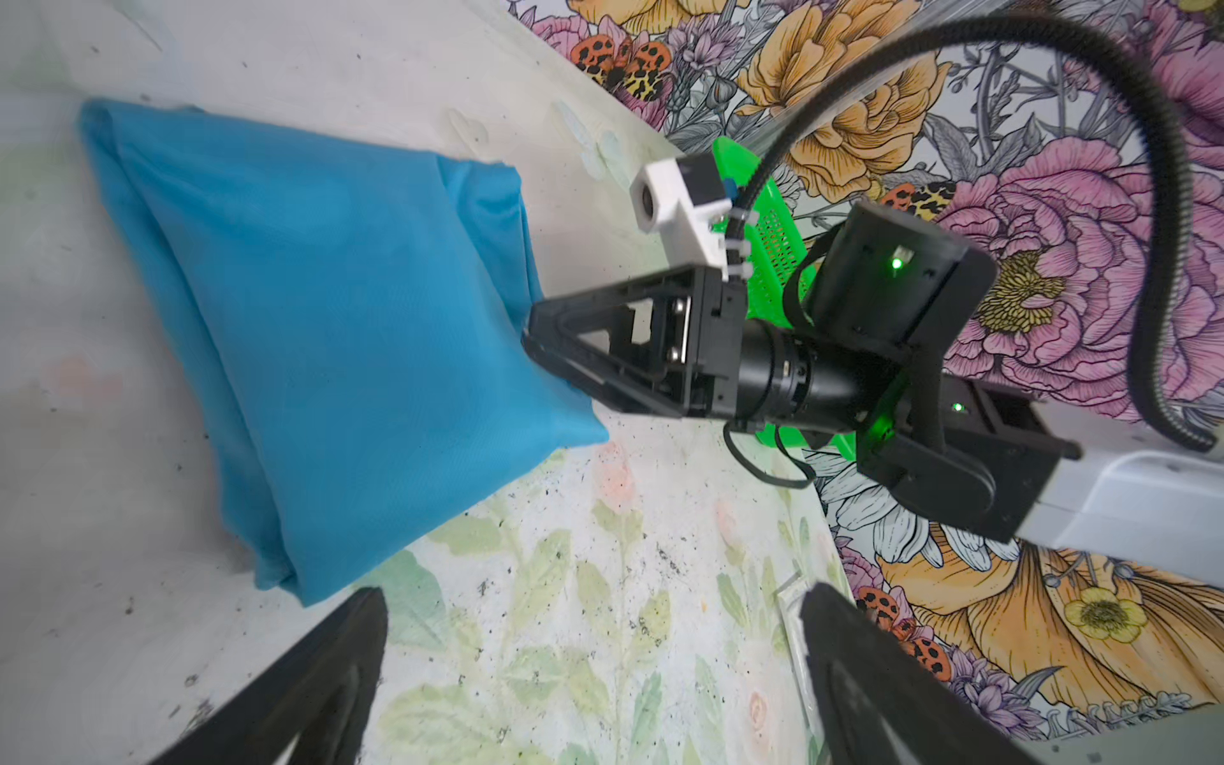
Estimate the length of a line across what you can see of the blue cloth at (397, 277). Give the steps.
Physical size ≈ 19.6 cm
Opposite edges: (180, 360), (527, 228)
Size in the image = √((527 - 180)² + (360 - 228)²) = 371 px
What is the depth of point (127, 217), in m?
0.152
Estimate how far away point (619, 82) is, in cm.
56.9
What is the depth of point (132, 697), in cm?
12.2
